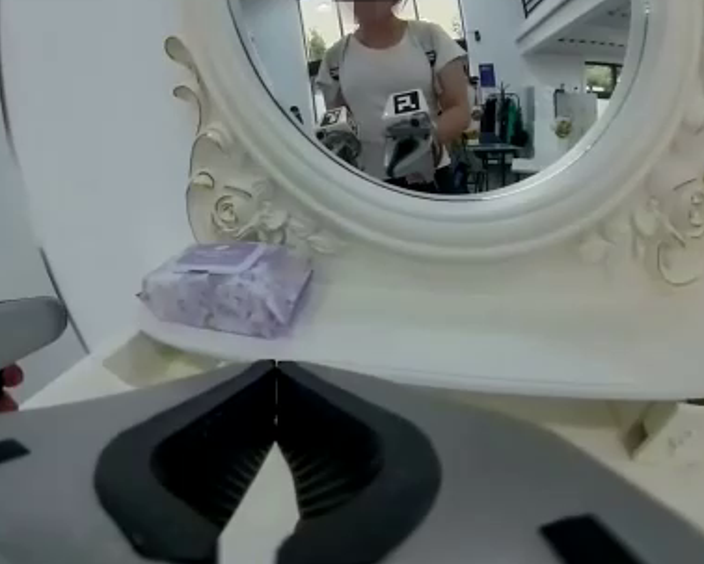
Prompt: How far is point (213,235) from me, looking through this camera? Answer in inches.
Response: ~13.1 inches

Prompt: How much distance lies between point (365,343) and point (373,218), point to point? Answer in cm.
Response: ~11.4 centimetres

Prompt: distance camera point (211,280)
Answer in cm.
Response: ~23.2 centimetres

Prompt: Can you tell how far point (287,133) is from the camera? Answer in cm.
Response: ~24.5 centimetres

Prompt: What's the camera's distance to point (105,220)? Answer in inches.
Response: ~17.1 inches

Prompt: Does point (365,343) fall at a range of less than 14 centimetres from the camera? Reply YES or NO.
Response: NO

